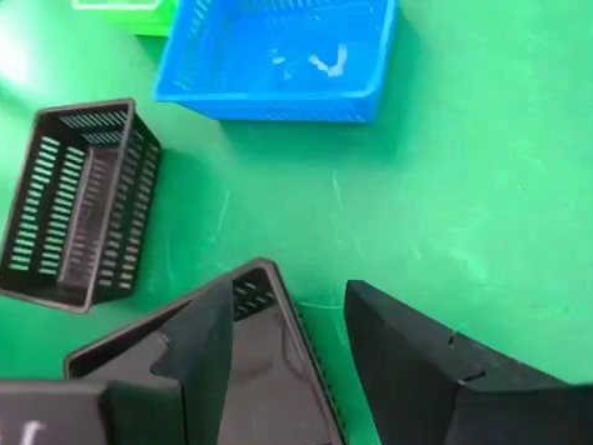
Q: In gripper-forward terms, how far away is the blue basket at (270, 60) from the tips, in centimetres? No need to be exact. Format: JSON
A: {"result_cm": 23}
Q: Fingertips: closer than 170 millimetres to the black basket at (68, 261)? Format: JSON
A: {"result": false}
